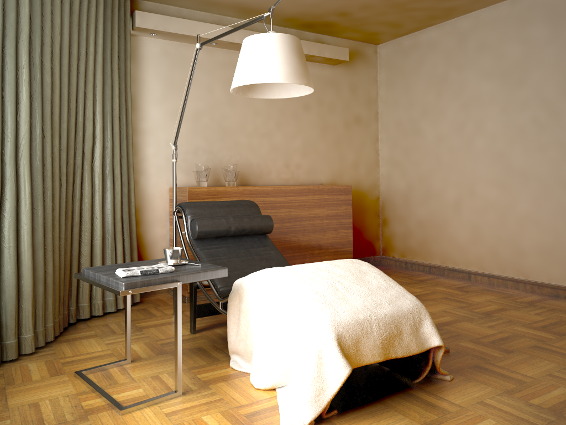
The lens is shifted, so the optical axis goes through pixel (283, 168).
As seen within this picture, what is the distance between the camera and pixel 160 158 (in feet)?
13.6

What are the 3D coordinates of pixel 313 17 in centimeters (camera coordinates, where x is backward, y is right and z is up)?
(-459, 28, 142)

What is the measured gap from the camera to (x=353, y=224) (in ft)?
17.3

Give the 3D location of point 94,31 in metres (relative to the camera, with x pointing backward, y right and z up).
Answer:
(-3.37, -1.30, 0.95)

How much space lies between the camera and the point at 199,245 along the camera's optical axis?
3.08m

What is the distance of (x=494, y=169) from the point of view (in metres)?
4.30

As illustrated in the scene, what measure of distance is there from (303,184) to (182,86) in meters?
1.55

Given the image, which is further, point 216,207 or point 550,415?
point 216,207

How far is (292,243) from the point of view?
14.2 ft

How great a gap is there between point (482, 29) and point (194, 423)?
158 inches

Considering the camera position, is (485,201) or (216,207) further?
(485,201)

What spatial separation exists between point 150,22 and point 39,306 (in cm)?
228

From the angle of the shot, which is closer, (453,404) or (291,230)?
(453,404)

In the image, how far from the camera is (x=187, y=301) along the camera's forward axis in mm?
3796

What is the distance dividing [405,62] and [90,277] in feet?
13.2

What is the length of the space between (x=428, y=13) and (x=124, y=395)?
156 inches

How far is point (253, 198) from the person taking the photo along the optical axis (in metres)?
4.13

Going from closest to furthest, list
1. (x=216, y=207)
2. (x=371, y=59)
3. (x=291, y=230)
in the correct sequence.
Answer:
(x=216, y=207) → (x=291, y=230) → (x=371, y=59)

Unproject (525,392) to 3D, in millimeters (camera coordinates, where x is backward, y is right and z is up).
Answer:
(-2121, 1053, -970)

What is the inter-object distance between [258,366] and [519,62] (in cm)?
335

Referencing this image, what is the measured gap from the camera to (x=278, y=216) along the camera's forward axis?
4.26m

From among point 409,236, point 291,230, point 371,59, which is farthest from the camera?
point 371,59

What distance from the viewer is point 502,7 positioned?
425cm
